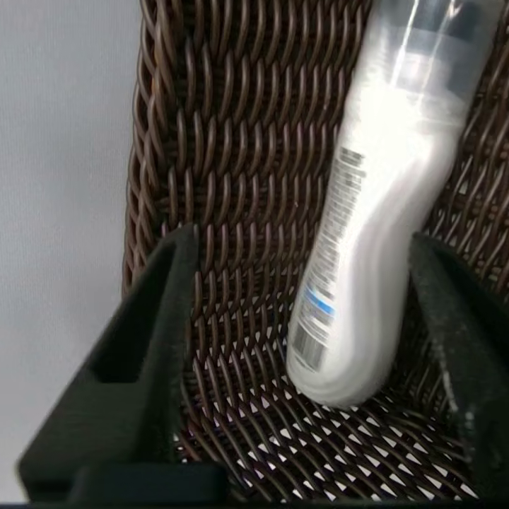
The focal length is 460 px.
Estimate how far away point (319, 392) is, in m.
0.180
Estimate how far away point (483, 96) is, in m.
0.158
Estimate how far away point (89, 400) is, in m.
0.078
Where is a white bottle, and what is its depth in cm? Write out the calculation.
Position in the image: (376, 233)
Edge pixels: (329, 178), (431, 208)
Span in pixels = sqrt((431 - 329)^2 + (208 - 178)^2) = 106 px
Physical span: about 3.6 cm
Depth = focal length * physical span / span in pixels = 460 * 3.6 / 106 = 15.6 cm
